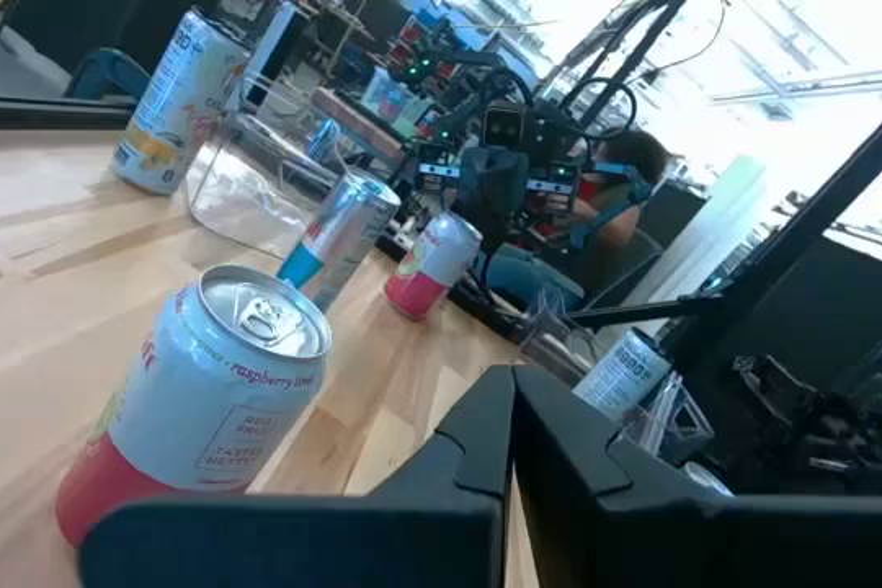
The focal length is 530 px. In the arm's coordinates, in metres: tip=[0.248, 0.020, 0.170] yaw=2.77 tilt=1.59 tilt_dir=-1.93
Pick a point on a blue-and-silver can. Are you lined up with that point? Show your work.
Blue-and-silver can: pixel (361, 203)
Going straight down, the gripper lands: below the picture
Gap right in the picture ≈ -0.070 m
Gap up in the picture ≈ 0.306 m
Picture right, in the arm's axes = (cos(yaw), sin(yaw)) = (cos(2.77), sin(2.77)) = (-0.932, 0.363)
Picture up, in the arm's axes = (-sin(yaw), cos(yaw)) = (-0.363, -0.932)
Move = gap right × picture right + gap up × picture up = -0.070 × (-0.932, 0.363) + 0.306 × (-0.363, -0.932) = (-0.046, -0.311) m
Goal = tip + move = (0.248, 0.020) + (-0.046, -0.311) = (0.202, -0.291) m
Distance to move = √((-0.046)² + (-0.311)²) = 0.314 m
Lined up (within 0.02 m)? 0.314 ≥ 0.02, so no
